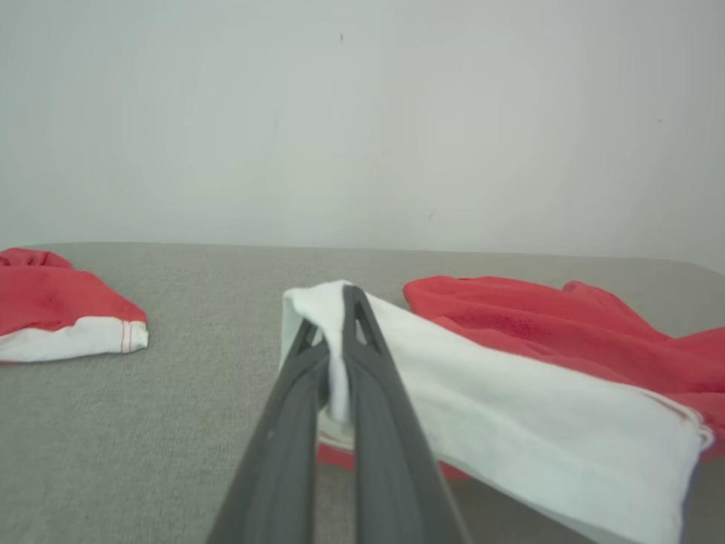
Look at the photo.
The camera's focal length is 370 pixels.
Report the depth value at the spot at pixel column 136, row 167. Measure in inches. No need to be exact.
20in.

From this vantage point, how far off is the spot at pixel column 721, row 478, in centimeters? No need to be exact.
23cm.

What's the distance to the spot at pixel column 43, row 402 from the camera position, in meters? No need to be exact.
0.20m.

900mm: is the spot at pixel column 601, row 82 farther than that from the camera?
No.

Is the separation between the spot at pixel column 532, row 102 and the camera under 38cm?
No.

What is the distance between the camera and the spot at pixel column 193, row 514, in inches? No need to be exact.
6in.

